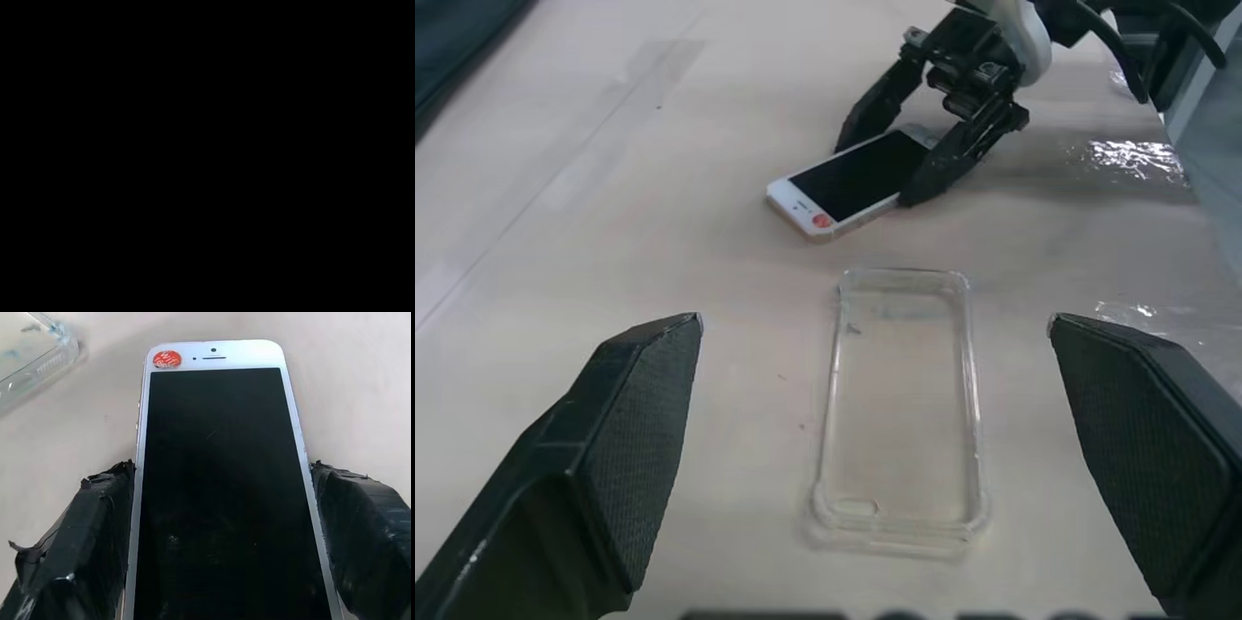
Query: Is the gap between the camera and the white smartphone at (218, 419) smaller than 7 centimetres? (yes/no)
Result: no
Query: How far do you reckon the white smartphone at (218, 419) is from the surface at (133, 445)? No need to be exact. Answer in a sentence.
Result: The direct distance between the white smartphone at (218, 419) and the surface at (133, 445) works out to 3 centimetres.
Query: Find the real distance, not the image one, between the surface at (226, 345) and the surface at (2, 359). No need to be exact. Answer in a sentence.
Result: The distance of the surface at (226, 345) from the surface at (2, 359) is about 10 centimetres.
Query: Camera-to-surface at (2, 359) range? No need to be exact. Answer in a sentence.
Result: Seen from the camera, the surface at (2, 359) lies at a depth of 13 centimetres.
Query: In this image, which is closer: the surface at (65, 476) or the surface at (302, 611)? Answer in a sentence.
Result: In the depth comparison of the surface at (65, 476) and the surface at (302, 611), the closer one is the surface at (302, 611).
